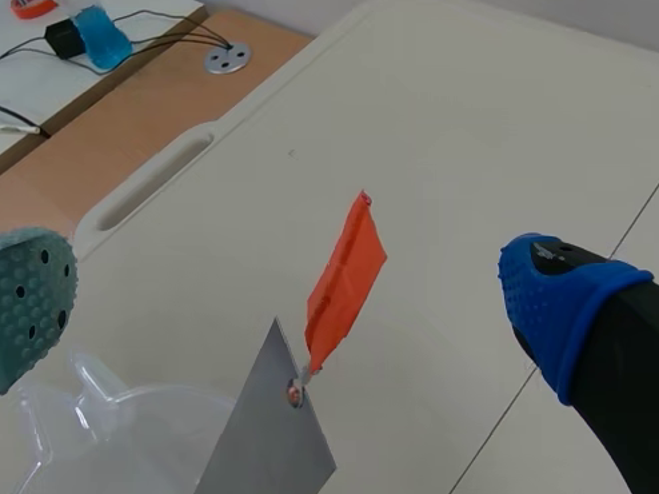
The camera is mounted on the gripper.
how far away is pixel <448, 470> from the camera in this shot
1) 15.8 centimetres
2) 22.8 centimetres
2
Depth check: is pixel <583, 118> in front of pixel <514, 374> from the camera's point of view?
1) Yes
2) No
2
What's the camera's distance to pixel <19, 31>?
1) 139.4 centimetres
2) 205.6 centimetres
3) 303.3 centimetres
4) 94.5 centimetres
4
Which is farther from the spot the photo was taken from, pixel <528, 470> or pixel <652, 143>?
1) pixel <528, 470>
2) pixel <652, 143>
2
